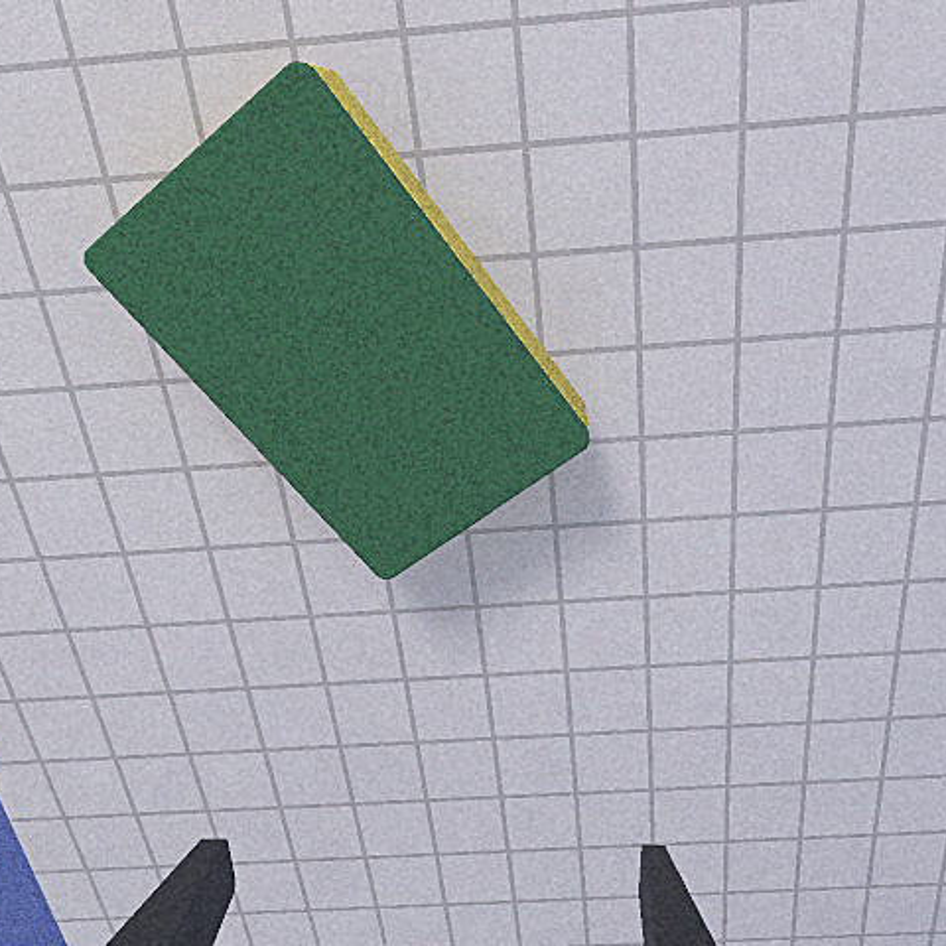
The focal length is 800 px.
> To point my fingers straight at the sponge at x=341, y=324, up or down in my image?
Move up in the image.
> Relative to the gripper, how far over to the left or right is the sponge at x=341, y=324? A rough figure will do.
It comes to 3 cm left.
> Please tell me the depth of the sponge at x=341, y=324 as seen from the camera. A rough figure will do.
20 cm from the camera.
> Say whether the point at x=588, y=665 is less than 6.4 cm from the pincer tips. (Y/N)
N
